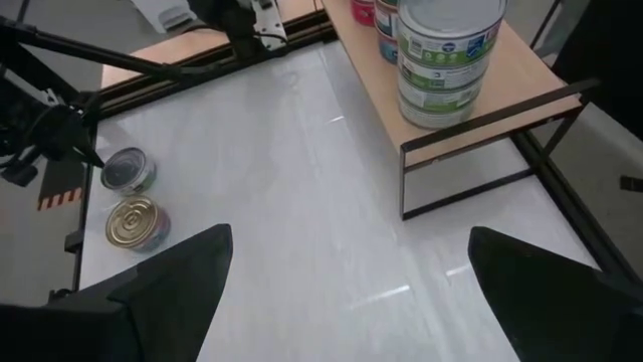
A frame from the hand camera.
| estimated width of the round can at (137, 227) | 4 inches |
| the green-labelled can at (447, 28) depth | 10 inches |
